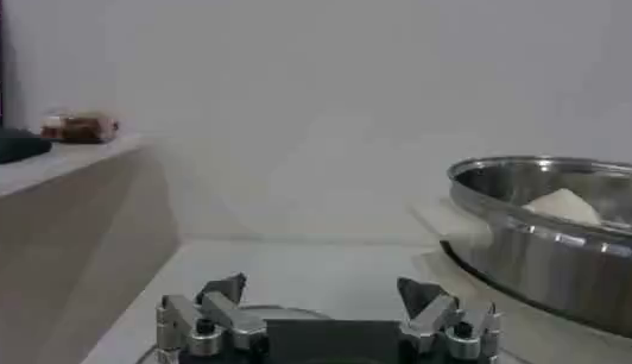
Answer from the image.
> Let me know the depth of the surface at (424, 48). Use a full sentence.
The scene depth at the surface at (424, 48) is 67.5 centimeters.
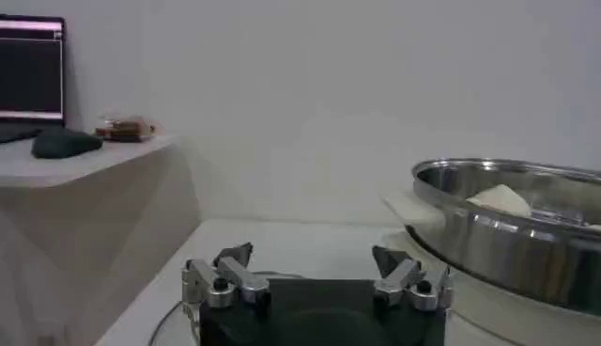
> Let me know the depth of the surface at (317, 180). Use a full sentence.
The scene depth at the surface at (317, 180) is 74.6 centimeters.
